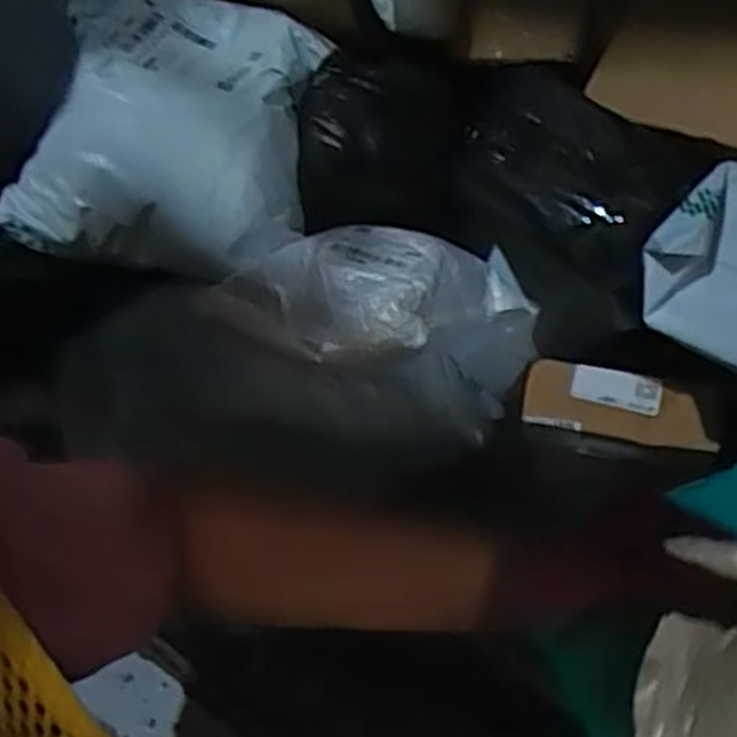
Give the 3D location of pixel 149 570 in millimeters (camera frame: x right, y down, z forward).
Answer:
(-100, 92, 410)

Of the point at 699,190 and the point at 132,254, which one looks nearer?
the point at 699,190

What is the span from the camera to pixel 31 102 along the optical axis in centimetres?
85.8

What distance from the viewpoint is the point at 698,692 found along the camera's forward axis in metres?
0.433

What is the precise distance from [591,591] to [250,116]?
481mm

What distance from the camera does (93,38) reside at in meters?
0.774

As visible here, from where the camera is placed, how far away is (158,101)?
2.369 ft

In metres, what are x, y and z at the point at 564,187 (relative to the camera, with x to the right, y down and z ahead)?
(0.148, -0.137, 0.669)

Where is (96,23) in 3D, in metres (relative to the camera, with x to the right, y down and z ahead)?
(-0.238, -0.302, 0.774)

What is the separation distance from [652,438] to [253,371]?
341 millimetres

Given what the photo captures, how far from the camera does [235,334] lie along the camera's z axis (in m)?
0.674

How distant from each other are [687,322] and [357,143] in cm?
31.6

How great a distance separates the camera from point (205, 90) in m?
0.725

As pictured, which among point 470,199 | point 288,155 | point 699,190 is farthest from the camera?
point 288,155

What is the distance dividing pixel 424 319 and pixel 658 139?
0.226 metres

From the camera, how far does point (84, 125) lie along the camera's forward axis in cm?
72.8

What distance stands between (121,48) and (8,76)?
0.142 m

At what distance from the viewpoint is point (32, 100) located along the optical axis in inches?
33.52

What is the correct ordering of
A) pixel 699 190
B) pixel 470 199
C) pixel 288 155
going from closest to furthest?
pixel 699 190, pixel 470 199, pixel 288 155

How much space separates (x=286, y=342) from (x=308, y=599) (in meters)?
0.262

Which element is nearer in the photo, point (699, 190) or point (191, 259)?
point (699, 190)

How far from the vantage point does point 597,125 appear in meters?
0.682
